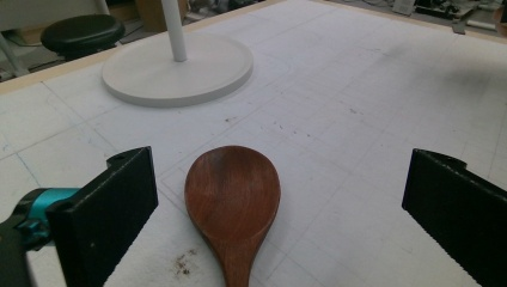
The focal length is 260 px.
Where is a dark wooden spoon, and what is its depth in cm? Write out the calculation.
Location: (233, 183)
Edges: (185, 196), (268, 229)
Size in the image = √((268 − 185)² + (229 − 196)²) = 89 px
Real size ≈ 6.5 cm
Distance = focal length × real size / size in the image = 260 × 6.5 / 89 = 19.0 cm
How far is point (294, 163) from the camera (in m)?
0.239
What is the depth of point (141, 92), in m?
0.307
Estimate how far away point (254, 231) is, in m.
0.176
